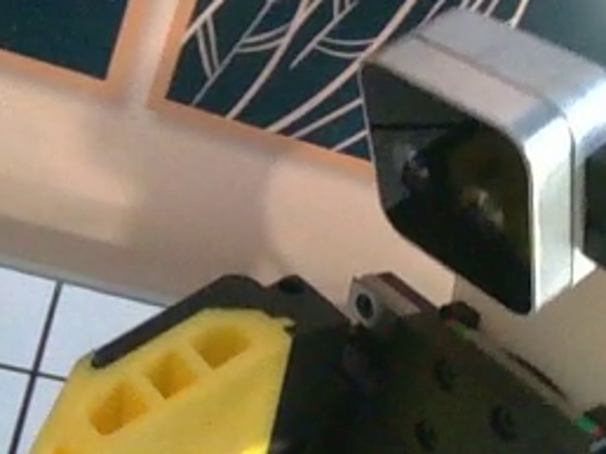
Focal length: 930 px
At what distance from the camera does the point at (85, 403) appear (m)? Round it. Digits only.
Answer:
0.18
At what distance from the camera does the point at (76, 36) appear (m)? Round it. Digits only.
Answer:
0.64
At what distance from the camera does the point at (492, 266) appear (m)? Round it. Digits only.
Answer:
0.16
